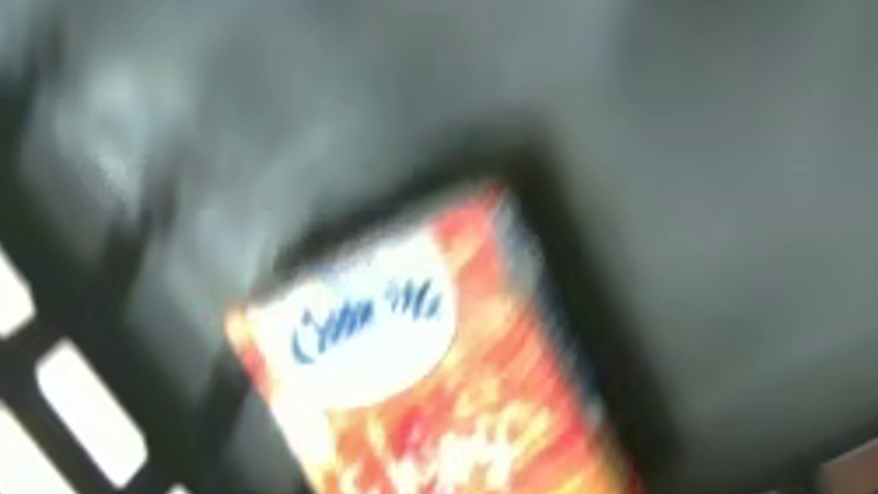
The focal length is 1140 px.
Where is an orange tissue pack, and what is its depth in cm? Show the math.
Location: (404, 348)
Edge pixels: (308, 483), (574, 358)
Size in pixels = √((574 − 308)² + (483 − 358)²) = 294 px
Actual size ≈ 5.4 cm
Depth = focal length × actual size ÷ size in pixels = 1140 × 5.4 ÷ 294 = 20.9 cm
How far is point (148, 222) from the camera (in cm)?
22.7
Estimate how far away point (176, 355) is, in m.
0.232
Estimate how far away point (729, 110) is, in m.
0.213
